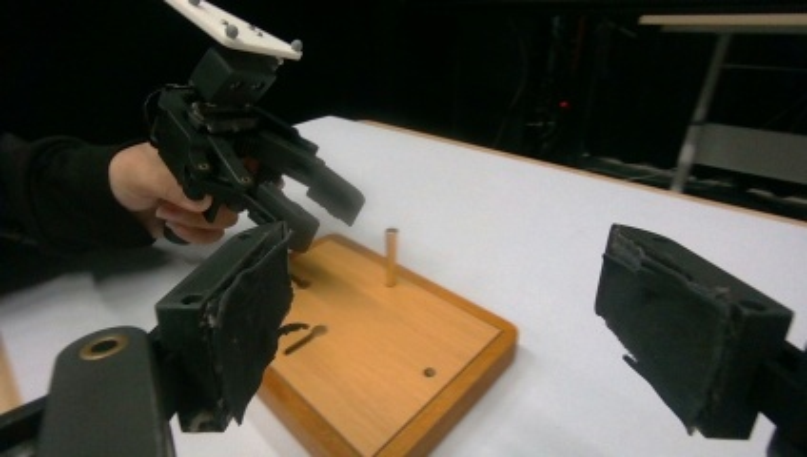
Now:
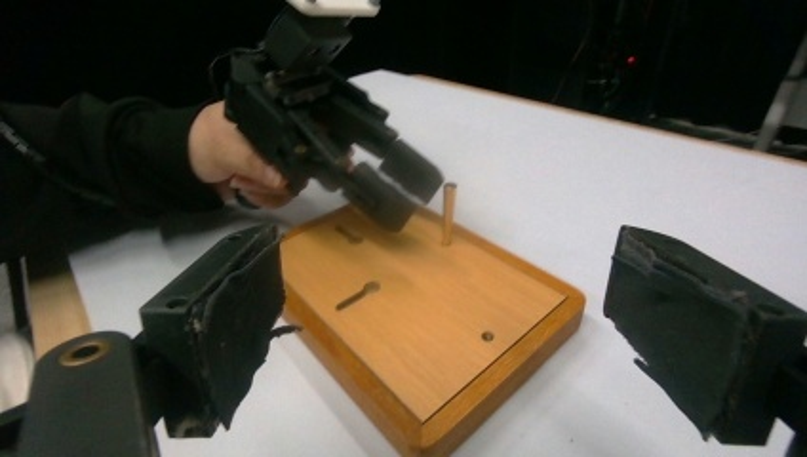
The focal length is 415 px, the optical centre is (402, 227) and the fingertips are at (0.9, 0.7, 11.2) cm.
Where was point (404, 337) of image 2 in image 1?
[350, 378]
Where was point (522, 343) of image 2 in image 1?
[461, 377]
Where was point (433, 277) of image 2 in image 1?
[377, 317]
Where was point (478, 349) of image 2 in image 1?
[420, 385]
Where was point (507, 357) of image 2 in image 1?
[447, 391]
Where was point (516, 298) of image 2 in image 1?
[455, 333]
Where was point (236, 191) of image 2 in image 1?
[163, 224]
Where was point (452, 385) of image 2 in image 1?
[396, 422]
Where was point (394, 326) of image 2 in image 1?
[341, 367]
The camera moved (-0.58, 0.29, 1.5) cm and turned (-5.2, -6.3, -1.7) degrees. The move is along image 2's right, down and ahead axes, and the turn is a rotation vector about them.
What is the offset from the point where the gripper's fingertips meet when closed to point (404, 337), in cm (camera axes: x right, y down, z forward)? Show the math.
In image 1: (350, 378)
Lens distortion: small
Corrected for the turn = (350, 378) rotated by (5.2, 6.3, 1.7) degrees = (393, 335)
Disparity in x = 393 − 404 = -11 px
Pixels from centre = 393 − 402 = -9 px
Depth = (focal length × move right − pixels from centre × move ahead) / disparity = (415 × (-0.58) − (-9) × 1.5) / (-11) = (-240.7 − (-13.5)) / (-11) = -227.2 / (-11) = 20.7 cm
Right of the camera = (x − centre x) × depth / focal length = (404 − 402) × 20.7 / 415 = 0.1 cm
Down from the camera = (y − centre y) × depth / focal length = (337 − 227) × 20.7 / 415 = 5.5 cm
From the fingertips = (right, down, depth) − fingertips = (0.1, 5.5, 20.7) − (0.9, 0.7, 11.2) = (-0.8, 4.8, 9.5) cm
Would closing now pinch that exact spot? no
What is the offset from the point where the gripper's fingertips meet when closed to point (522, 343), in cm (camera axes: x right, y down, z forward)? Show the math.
In image 1: (461, 377)
Lens distortion: small
Corrected for the turn = (461, 377) rotated by (5.2, 6.3, 1.7) degrees = (502, 341)
Disparity in x = 502 − 522 = -20 px
Pixels from centre = 502 − 402 = 100 px
Depth = (focal length × move right − pixels from centre × move ahead) / disparity = (415 × (-0.58) − 100 × 1.5) / (-20) = (-240.7 − 150) / (-20) = -390.7 / (-20) = 19.5 cm
Right of the camera = (x − centre x) × depth / focal length = (522 − 402) × 19.5 / 415 = 5.6 cm
Down from the camera = (y − centre y) × depth / focal length = (343 − 227) × 19.5 / 415 = 5.5 cm
From the fingertips = (right, down, depth) − fingertips = (5.6, 5.5, 19.5) − (0.9, 0.7, 11.2) = (4.7, 4.8, 8.3) cm
Would closing now pinch that exact spot? no
